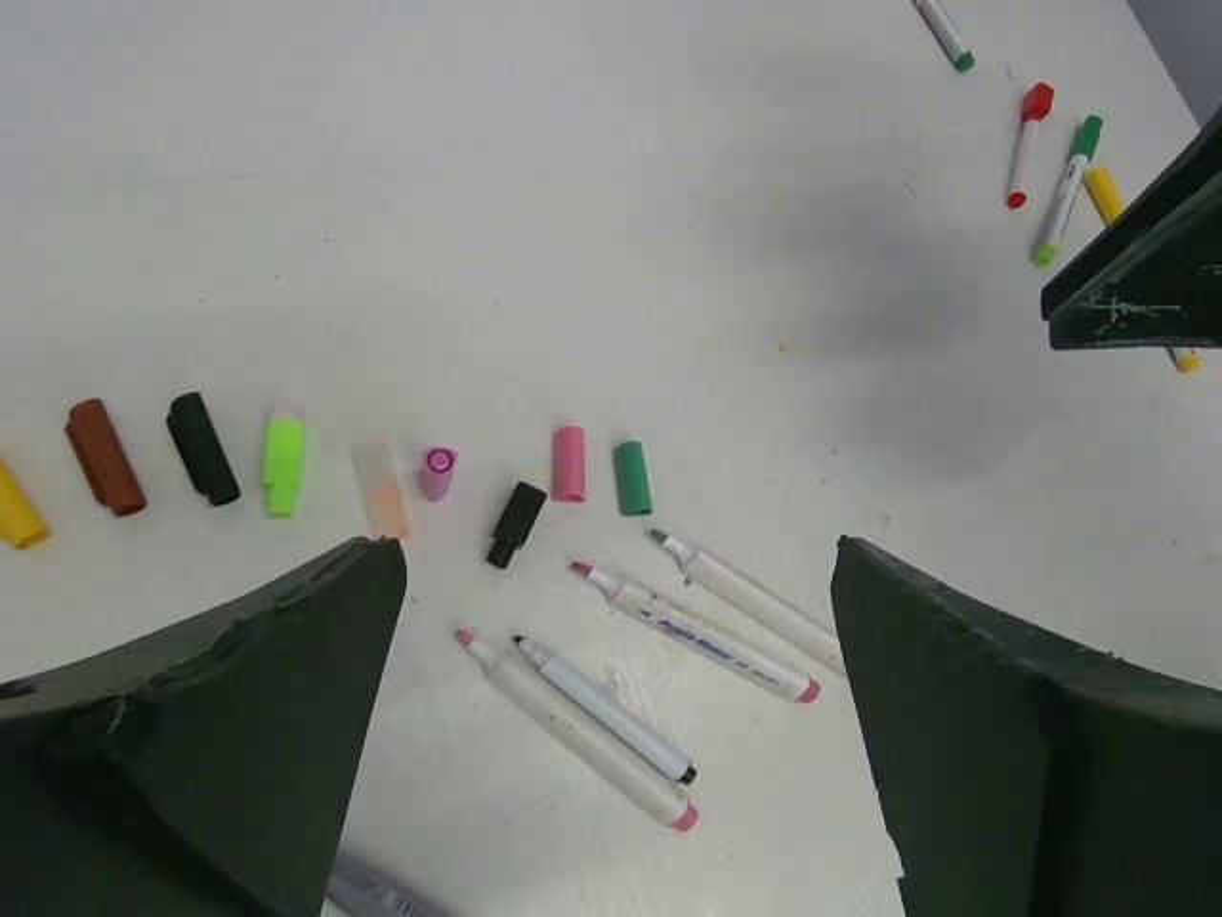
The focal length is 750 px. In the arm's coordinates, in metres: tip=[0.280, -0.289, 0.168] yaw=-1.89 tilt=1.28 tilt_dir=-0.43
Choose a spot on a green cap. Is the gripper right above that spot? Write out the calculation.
Green cap: pixel (631, 453)
Going straight down, the gripper lands at: (492, 651)
Error right in the image ≈ 0.052 m
Error up in the image ≈ 0.084 m
Image right, in the arm's axes = (cos(yaw), sin(yaw)) = (cos(-1.89), sin(-1.89)) = (-0.314, -0.949)
Image up, in the arm's axes = (-sin(yaw), cos(yaw)) = (0.949, -0.314)
Move = error right * image right + error up * image up = 0.052 * (-0.314, -0.949) + 0.084 * (0.949, -0.314) = (0.063, -0.076) m
Target = tip + move = (0.280, -0.289) + (0.063, -0.076) = (0.343, -0.365) m
Distance to move = sqrt(0.063^2 + (-0.076)^2) = 0.099 m
Lined up (within 0.02 m)? 0.099 >= 0.02, so no
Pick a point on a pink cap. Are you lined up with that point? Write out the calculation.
Pink cap: pixel (569, 438)
Going straight down, the gripper lands at: (492, 651)
Error right in the image ≈ 0.026 m
Error up in the image ≈ 0.087 m
Image right, in the arm's axes = (cos(yaw), sin(yaw)) = (cos(-1.89), sin(-1.89)) = (-0.314, -0.949)
Image up, in the arm's axes = (-sin(yaw), cos(yaw)) = (0.949, -0.314)
Move = error right * image right + error up * image up = 0.026 * (-0.314, -0.949) + 0.087 * (0.949, -0.314) = (0.074, -0.052) m
Target = tip + move = (0.280, -0.289) + (0.074, -0.052) = (0.354, -0.341) m
Distance to move = sqrt(0.074^2 + (-0.052)^2) = 0.090 m
Lined up (within 0.02 m)? 0.090 >= 0.02, so no
